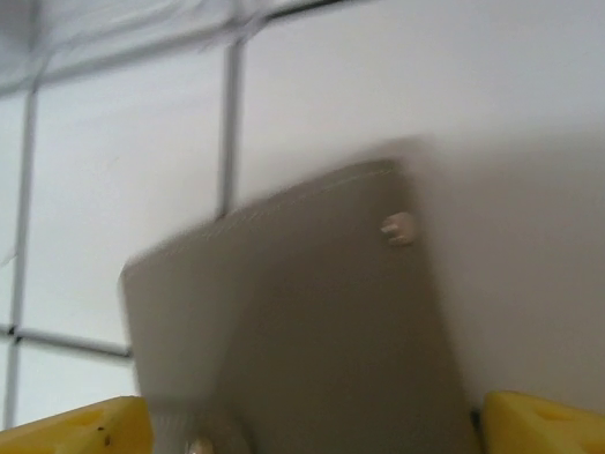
<question>Judge whether pixel column 271, row 432 lies more than 20 centimetres away from the camera. Reply YES or NO.</question>
<answer>NO.</answer>
<question>4 centimetres: is the holder near column 305, row 314 farther than that from the camera? Reply YES or NO.</question>
<answer>YES.</answer>
<question>Need the closer of pixel column 181, row 337 and pixel column 87, row 131 to the camera.</question>
<answer>Pixel column 181, row 337.</answer>
<question>Estimate how far from the lens pixel column 29, row 352 is. Roughly is fine. Don't use digits.</question>
<answer>Seventeen centimetres.</answer>
